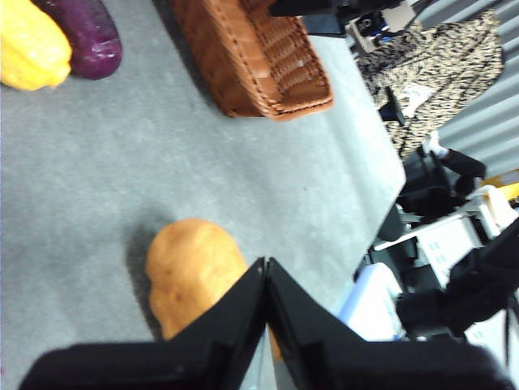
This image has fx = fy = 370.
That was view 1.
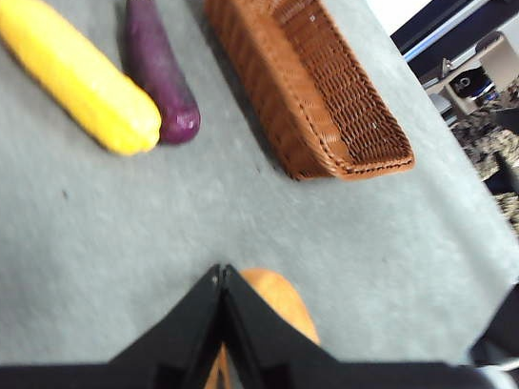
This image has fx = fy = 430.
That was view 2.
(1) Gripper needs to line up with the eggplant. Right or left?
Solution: left
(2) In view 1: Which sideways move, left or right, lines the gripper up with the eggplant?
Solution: left
